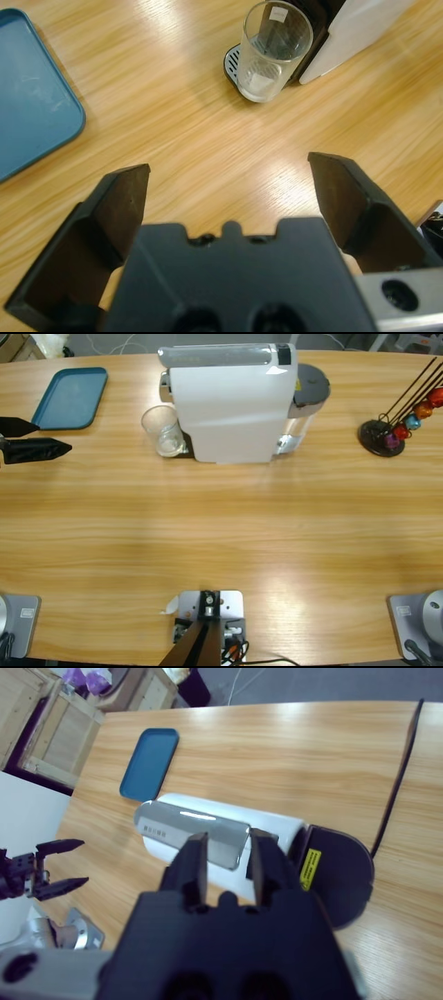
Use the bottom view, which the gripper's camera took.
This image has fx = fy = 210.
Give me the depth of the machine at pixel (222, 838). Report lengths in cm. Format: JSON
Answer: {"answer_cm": 20.8}
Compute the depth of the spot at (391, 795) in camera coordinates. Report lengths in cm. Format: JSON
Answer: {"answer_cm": 34.1}
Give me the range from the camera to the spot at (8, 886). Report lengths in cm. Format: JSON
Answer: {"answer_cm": 32.4}
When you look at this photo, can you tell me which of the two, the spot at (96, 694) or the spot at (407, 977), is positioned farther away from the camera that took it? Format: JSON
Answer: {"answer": "spot at (96, 694)"}
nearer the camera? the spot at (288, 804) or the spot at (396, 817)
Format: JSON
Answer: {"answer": "spot at (396, 817)"}
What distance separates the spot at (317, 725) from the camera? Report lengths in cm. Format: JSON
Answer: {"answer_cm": 42.5}
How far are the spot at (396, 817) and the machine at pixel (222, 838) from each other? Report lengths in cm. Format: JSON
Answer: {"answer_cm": 31.1}
